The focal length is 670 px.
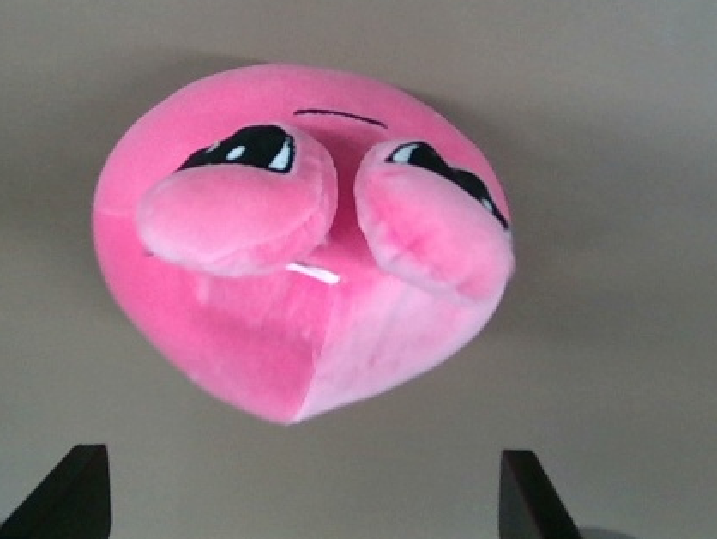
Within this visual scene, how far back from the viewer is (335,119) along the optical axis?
0.241 metres

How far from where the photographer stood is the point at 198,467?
17.23 inches

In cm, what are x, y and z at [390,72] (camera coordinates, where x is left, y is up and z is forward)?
(-1.6, 10.1, 33.6)

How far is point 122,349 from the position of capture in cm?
39.9

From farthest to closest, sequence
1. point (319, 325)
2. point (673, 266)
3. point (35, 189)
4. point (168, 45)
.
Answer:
point (673, 266) → point (35, 189) → point (168, 45) → point (319, 325)

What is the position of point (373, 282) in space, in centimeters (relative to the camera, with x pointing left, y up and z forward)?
(-0.5, -0.4, 23.3)

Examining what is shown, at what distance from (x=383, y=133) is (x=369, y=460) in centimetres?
26.5

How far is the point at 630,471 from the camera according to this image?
1.489ft

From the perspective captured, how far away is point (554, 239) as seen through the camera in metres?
0.380

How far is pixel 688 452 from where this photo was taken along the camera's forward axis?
0.450 m

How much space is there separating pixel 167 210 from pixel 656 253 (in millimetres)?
304

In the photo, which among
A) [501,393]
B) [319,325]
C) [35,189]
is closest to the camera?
[319,325]

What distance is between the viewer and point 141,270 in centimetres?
25.7

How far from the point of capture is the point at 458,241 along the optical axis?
0.187 m

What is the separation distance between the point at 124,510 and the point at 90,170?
0.235 m

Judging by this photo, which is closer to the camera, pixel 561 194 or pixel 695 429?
pixel 561 194

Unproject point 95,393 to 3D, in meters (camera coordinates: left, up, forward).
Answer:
(0.161, -0.076, 0.411)

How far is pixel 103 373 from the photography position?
0.405 metres

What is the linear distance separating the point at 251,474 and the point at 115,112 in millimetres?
245

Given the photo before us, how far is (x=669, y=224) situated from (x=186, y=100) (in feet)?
0.903

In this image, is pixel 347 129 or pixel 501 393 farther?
pixel 501 393

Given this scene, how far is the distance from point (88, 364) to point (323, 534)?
0.197 m
